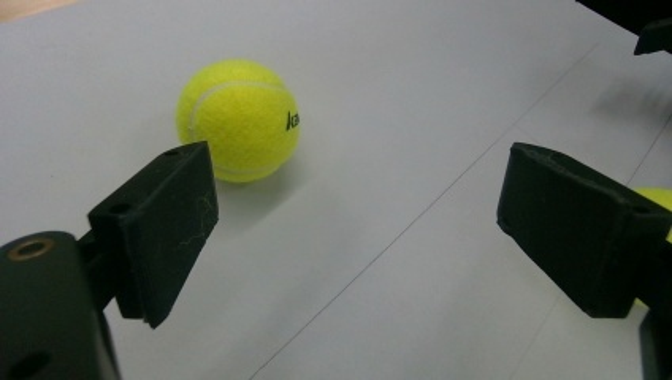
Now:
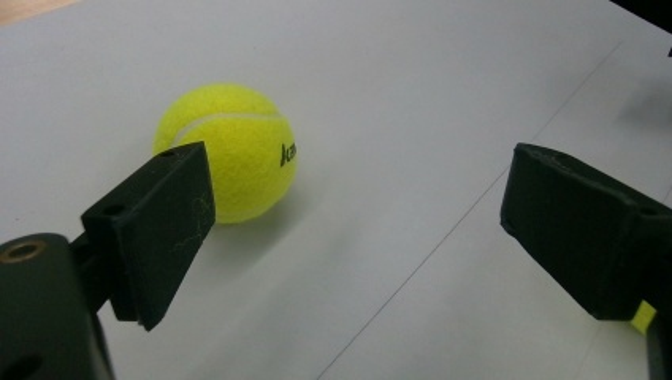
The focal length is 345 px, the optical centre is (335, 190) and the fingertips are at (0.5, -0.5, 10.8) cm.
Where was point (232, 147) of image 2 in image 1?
[246, 108]
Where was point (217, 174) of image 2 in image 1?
[233, 133]
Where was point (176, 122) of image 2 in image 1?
[198, 88]
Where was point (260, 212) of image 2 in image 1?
[268, 173]
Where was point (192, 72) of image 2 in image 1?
[206, 57]
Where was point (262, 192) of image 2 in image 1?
[270, 151]
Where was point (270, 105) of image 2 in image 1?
[278, 79]
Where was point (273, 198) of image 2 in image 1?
[280, 158]
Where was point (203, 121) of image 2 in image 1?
[222, 86]
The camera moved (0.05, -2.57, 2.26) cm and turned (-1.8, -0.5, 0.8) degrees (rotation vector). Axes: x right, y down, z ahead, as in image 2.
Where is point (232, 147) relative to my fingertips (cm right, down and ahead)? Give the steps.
Same point in image 1: (246, 108)
Lens distortion: small
Corrected for the turn = (246, 108) rotated by (1.8, 0.5, -0.8) degrees = (247, 98)
Shift in y = 98 - 147 = -49 px
Pixels from centre = 98 - 190 = -92 px
Depth = (focal length × move down - pixels from centre × move ahead) / shift = (345 × (-2.57) - (-92) × 2.26) / (-49) = (-886.65 - (-207.92)) / (-49) = -678.73 / (-49) = 13.9 cm
Right of the camera = (x - centre x) × depth / focal length = (232 - 335) × 13.9 / 345 = -4.1 cm
Down from the camera = (y - centre y) × depth / focal length = (147 - 190) × 13.9 / 345 = -1.7 cm
From the fingertips = (right, down, depth) - fingertips = (-4.1, -1.7, 13.9) - (0.5, -0.5, 10.8) = (-4.6, -1.2, 3.1) cm
Between the fingers? no
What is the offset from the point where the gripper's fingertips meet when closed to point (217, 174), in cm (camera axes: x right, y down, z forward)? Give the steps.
Same point in image 1: (233, 133)
Lens distortion: small
Corrected for the turn = (233, 133) rotated by (1.8, 0.5, -0.8) degrees = (235, 123)
Shift in y = 123 - 174 = -51 px
Pixels from centre = 123 - 190 = -67 px
Depth = (focal length × move down - pixels from centre × move ahead) / shift = (345 × (-2.57) - (-67) × 2.26) / (-51) = (-886.65 - (-151.42)) / (-51) = -735.23 / (-51) = 14.4 cm
Right of the camera = (x - centre x) × depth / focal length = (217 - 335) × 14.4 / 345 = -4.9 cm
Down from the camera = (y - centre y) × depth / focal length = (174 - 190) × 14.4 / 345 = -0.7 cm
From the fingertips = (right, down, depth) - fingertips = (-4.9, -0.7, 14.4) - (0.5, -0.5, 10.8) = (-5.4, -0.2, 3.6) cm
Between the fingers? no
